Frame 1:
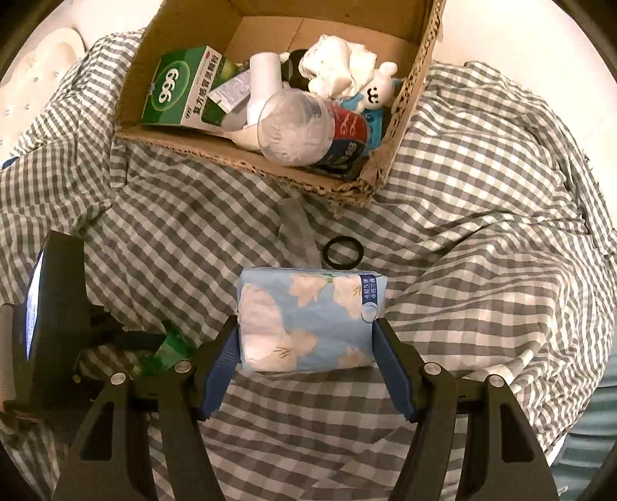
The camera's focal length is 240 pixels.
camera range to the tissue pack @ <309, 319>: 10.8 centimetres
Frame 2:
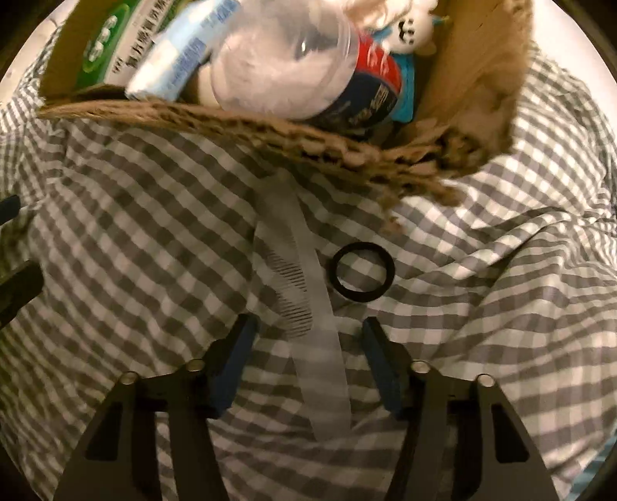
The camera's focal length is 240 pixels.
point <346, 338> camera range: 12.8 centimetres
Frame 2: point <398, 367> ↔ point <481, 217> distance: 13.1 centimetres
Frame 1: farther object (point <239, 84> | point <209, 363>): Point <239, 84>
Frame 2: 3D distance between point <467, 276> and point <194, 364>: 16.1 centimetres
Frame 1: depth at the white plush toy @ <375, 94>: 15.9 centimetres
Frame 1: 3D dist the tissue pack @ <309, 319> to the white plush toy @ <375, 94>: 18.3 centimetres
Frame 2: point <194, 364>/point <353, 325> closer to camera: Point <194, 364>
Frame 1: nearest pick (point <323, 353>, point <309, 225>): Point <323, 353>
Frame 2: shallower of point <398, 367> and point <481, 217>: Point <398, 367>
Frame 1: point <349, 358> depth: 10.9 centimetres
